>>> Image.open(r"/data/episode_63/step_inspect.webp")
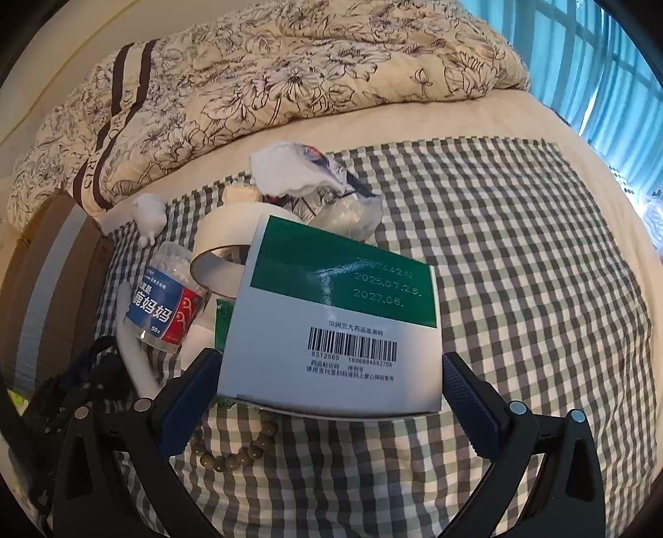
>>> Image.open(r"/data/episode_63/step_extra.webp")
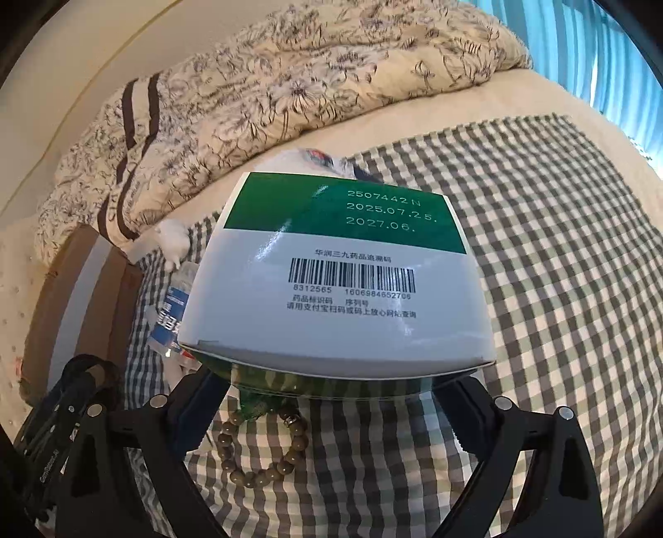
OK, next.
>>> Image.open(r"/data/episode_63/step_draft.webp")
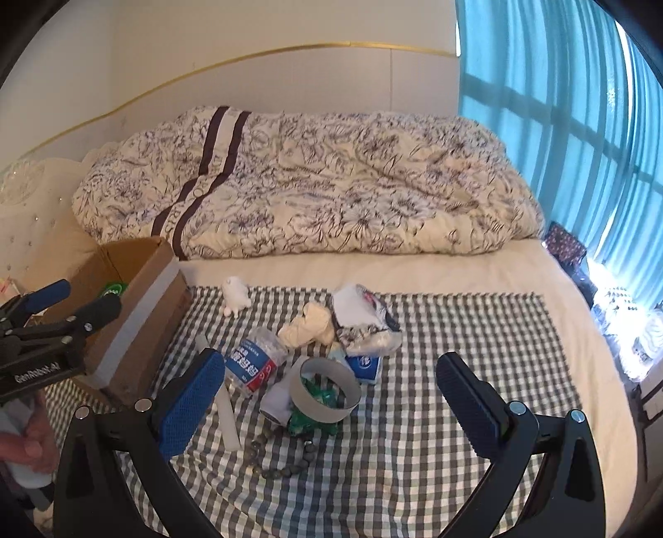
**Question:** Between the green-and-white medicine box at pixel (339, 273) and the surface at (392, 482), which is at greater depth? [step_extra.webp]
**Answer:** The surface at (392, 482)

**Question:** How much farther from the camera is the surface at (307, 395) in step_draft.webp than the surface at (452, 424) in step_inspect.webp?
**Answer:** 11.0 cm

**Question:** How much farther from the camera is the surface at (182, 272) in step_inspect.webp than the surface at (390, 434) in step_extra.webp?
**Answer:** 5.9 cm

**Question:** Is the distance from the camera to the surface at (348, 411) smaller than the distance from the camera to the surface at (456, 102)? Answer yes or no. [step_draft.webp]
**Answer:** Yes

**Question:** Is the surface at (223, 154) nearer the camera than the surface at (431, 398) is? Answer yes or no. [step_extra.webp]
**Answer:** No

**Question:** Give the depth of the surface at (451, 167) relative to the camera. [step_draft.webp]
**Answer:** 58.3 cm

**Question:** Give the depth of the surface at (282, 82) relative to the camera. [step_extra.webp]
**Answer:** 33.7 cm

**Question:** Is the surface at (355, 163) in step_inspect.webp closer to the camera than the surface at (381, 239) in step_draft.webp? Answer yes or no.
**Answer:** Yes

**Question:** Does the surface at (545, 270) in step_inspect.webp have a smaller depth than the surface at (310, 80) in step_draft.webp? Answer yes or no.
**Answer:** Yes

